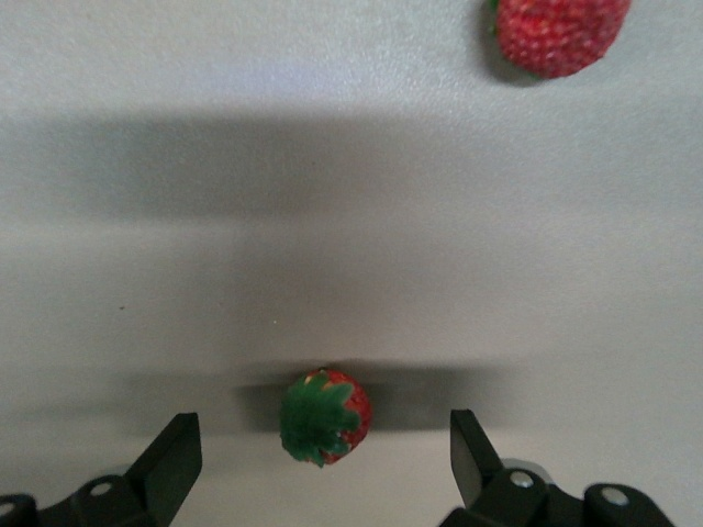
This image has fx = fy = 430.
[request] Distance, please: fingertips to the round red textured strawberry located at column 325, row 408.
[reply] 26 millimeters
